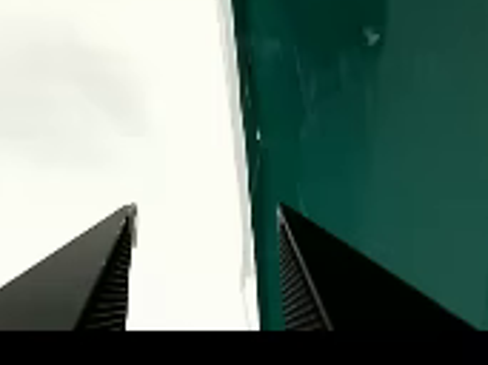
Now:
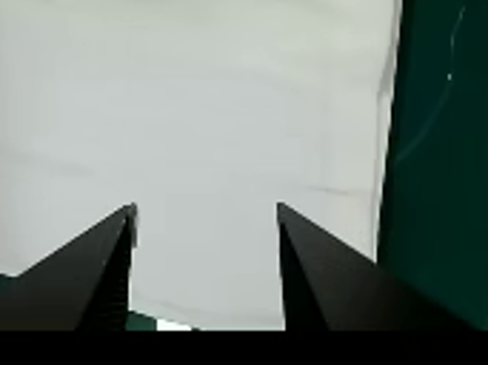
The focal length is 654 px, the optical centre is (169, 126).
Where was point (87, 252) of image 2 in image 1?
on the gripper
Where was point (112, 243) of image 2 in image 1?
on the gripper
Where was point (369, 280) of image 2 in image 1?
on the gripper
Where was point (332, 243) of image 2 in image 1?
on the gripper
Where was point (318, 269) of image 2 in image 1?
on the gripper
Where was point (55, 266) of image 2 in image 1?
on the gripper
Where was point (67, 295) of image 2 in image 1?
on the gripper
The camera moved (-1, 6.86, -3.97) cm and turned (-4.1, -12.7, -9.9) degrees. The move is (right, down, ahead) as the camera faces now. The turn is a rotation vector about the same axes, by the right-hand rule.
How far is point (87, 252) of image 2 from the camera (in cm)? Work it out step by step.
Match in image 1: it moves with the camera, so can't triangulate
Estimated depth ≈ 13.7 cm
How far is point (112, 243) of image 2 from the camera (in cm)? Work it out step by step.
Match in image 1: it moves with the camera, so can't triangulate
Estimated depth ≈ 14.2 cm
